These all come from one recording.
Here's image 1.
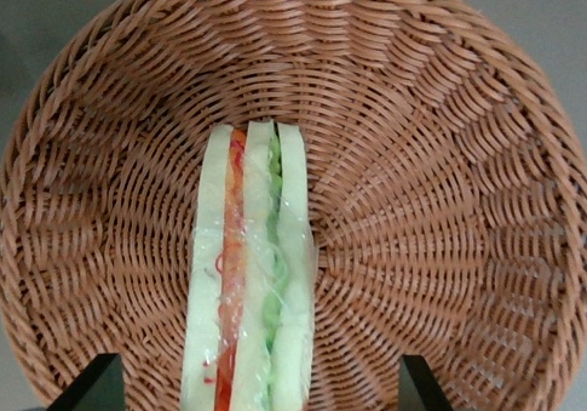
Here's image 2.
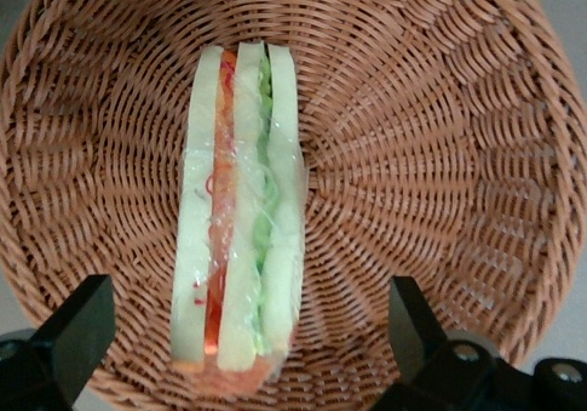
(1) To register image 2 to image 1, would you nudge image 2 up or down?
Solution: Down
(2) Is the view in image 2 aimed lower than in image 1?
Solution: Yes
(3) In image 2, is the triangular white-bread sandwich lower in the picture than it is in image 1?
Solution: No
